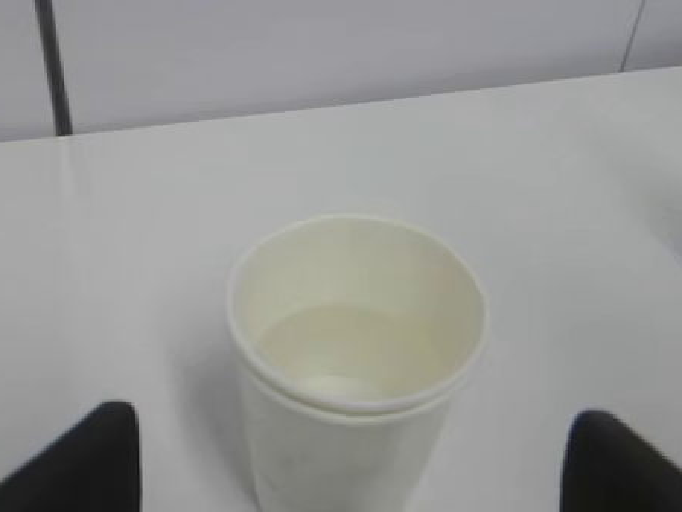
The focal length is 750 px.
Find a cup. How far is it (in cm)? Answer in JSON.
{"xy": [356, 320], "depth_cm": 25.1}
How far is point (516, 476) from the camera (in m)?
0.262
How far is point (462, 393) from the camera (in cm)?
28.8
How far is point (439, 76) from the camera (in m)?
0.487
